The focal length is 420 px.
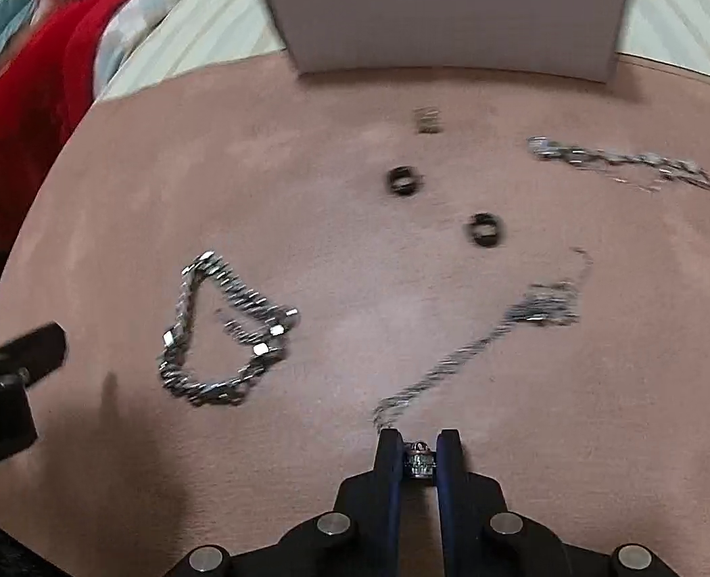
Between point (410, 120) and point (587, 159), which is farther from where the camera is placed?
point (410, 120)

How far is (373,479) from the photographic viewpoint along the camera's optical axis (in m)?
0.089

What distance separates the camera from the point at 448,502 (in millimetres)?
79

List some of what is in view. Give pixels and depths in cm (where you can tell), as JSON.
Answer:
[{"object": "thin silver necklace", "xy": [476, 342]}, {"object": "pink suede-like tabletop", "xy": [657, 384], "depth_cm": 11.1}]

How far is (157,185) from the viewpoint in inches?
8.45

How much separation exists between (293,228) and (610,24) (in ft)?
0.629

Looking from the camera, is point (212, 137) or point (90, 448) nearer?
point (90, 448)

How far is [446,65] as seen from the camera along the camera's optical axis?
0.703ft

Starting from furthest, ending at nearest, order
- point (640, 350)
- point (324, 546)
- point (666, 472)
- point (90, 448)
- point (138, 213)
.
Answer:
1. point (138, 213)
2. point (90, 448)
3. point (640, 350)
4. point (666, 472)
5. point (324, 546)

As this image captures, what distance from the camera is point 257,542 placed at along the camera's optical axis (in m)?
0.122

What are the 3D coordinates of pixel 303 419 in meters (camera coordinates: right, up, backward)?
(-0.018, -0.044, -0.137)

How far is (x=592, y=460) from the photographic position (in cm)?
10.8

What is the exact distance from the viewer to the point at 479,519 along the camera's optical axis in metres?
0.072

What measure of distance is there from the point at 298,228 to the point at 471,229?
0.231 feet

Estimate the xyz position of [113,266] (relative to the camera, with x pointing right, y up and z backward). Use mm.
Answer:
(-130, 15, -197)

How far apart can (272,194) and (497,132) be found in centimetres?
10.5

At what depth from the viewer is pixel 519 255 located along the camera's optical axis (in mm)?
144

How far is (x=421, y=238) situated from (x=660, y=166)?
119mm
